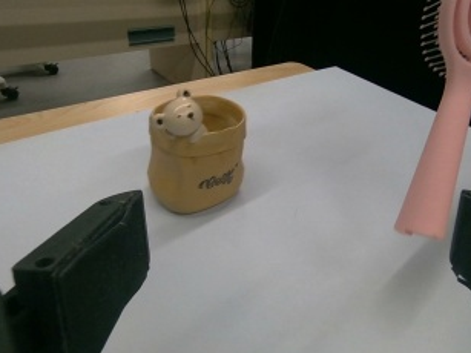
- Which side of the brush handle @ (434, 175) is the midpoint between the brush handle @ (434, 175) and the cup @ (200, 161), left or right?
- left
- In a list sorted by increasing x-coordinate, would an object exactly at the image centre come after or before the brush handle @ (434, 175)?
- before
